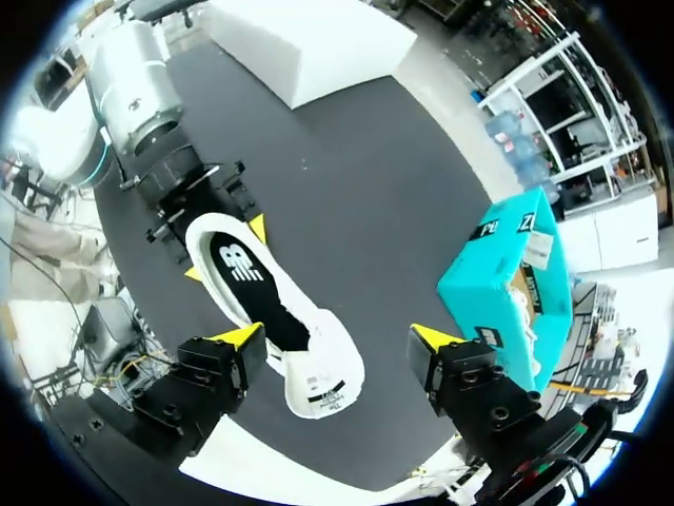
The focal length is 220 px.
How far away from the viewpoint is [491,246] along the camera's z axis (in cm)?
32.3

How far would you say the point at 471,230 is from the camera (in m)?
0.42

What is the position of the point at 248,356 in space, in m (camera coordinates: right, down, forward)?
(-0.041, 0.049, 0.087)

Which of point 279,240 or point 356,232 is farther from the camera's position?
point 356,232

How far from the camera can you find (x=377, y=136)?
38.1 centimetres

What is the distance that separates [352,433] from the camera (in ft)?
0.97

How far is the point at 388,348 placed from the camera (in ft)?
1.09

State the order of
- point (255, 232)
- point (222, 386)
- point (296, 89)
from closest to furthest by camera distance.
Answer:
1. point (222, 386)
2. point (255, 232)
3. point (296, 89)

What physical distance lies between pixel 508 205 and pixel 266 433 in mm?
639

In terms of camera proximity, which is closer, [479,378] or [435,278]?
[479,378]

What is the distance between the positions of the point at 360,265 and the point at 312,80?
312mm

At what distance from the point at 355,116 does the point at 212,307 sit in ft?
1.34

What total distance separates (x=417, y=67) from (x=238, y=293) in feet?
8.42

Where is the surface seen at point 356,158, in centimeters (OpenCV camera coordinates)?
(3.0, -15.4, 35.9)

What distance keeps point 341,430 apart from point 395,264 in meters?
0.31

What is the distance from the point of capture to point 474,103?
5.999 feet

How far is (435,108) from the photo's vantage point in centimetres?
157.6

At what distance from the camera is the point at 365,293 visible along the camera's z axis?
1.090 ft

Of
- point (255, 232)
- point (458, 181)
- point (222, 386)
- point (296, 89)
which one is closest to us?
point (222, 386)

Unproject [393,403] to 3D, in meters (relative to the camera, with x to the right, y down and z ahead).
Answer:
(0.098, 0.278, 0.323)

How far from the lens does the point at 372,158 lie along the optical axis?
36.9cm

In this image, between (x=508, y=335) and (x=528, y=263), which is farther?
(x=528, y=263)

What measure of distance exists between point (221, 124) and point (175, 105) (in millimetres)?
157
